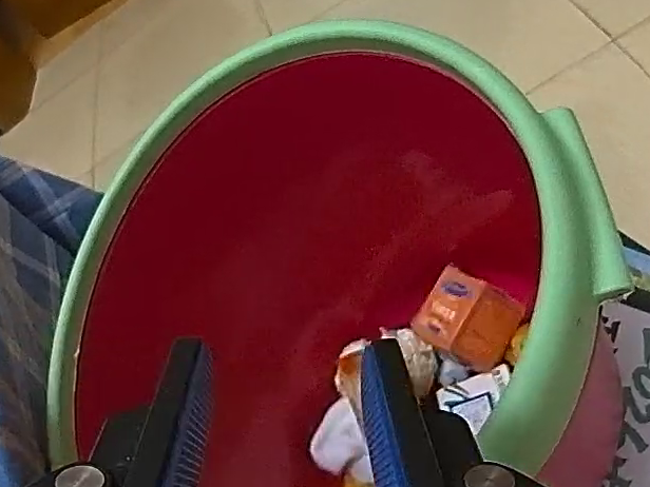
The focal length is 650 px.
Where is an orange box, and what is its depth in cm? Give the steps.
Location: (466, 316)
Edge pixels: (448, 354), (488, 283)
Size in pixels = √((488 - 448)² + (354 - 283)²) = 81 px
Actual size ≈ 5.1 cm
Depth = focal length × actual size / size in pixels = 650 × 5.1 / 81 = 40.9 cm
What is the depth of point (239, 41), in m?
1.439
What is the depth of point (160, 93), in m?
1.489
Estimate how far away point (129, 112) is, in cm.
152.9
